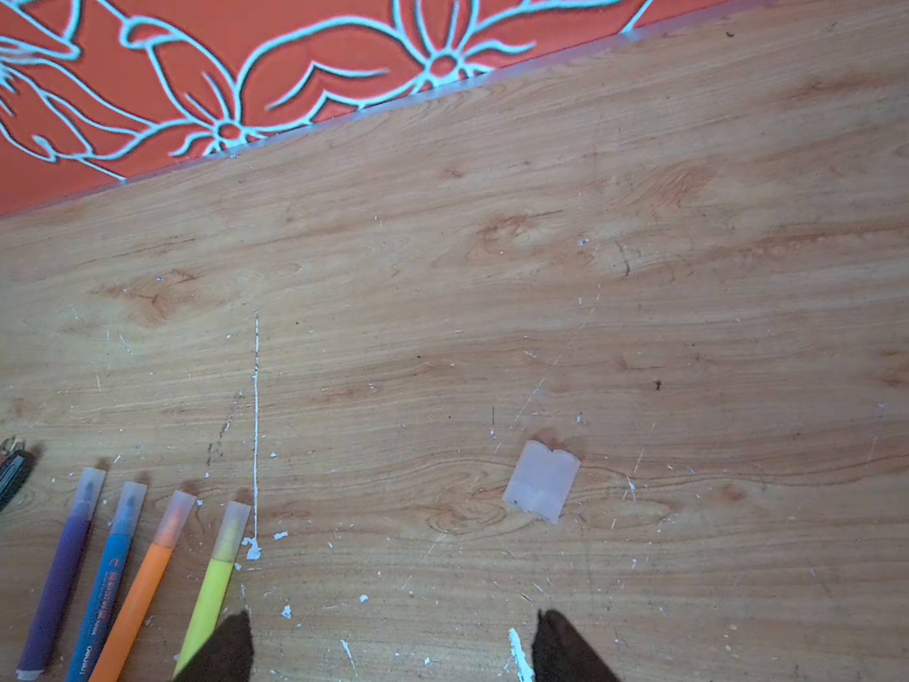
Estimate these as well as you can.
- Which way, right or left, should you tell someone standing behind the camera and facing the same way to turn so the purple pen seen at (54, 596) is straight ahead?
= left
- Which side edge, left or right, could the purple pen seen at (54, 596) reach only after the longer sideways trip?
= right
